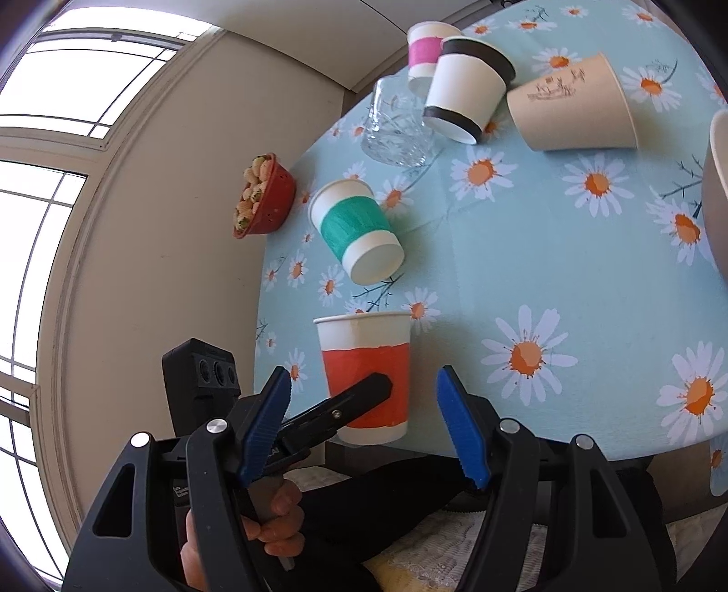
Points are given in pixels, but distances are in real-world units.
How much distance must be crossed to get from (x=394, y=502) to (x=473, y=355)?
1.058 feet

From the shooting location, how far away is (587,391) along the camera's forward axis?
4.82 inches

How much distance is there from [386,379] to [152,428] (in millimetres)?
723

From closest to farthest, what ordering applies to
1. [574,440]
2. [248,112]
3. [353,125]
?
[574,440], [353,125], [248,112]

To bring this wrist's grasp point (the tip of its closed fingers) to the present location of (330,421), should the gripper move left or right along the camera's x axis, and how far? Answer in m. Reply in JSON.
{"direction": "left", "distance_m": 0.019}

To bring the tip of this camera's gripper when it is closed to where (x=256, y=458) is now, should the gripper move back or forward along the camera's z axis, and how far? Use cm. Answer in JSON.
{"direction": "back", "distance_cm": 5.4}

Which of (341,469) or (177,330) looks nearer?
(177,330)

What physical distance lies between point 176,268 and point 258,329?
384mm

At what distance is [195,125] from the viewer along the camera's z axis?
0.727 metres

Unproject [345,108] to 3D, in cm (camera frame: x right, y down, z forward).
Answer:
(-8.6, -110.2, 130.5)

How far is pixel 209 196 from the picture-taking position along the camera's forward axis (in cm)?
75.9

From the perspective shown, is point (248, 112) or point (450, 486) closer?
point (450, 486)

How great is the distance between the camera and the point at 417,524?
1.232 feet

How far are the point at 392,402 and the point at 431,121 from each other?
0.772 ft

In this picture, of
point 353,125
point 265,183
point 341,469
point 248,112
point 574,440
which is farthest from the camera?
point 248,112

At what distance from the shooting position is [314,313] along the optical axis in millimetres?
370

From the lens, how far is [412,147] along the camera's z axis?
0.243 m

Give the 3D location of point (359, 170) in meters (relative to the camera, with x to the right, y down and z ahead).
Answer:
(-0.001, -0.181, 0.353)

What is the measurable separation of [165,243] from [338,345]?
74.2cm

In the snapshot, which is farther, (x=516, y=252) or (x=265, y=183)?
(x=265, y=183)

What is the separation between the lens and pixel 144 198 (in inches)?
23.73

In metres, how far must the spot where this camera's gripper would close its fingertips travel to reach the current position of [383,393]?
0.046

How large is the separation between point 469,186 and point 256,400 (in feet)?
0.750

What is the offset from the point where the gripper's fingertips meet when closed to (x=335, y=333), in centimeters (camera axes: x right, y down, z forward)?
(-1.7, -1.7, 5.0)

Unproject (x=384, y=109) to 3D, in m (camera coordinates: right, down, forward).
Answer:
(0.023, -0.190, 0.228)

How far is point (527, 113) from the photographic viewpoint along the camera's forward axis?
0.428ft

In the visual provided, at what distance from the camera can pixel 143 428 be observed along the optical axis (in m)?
0.508
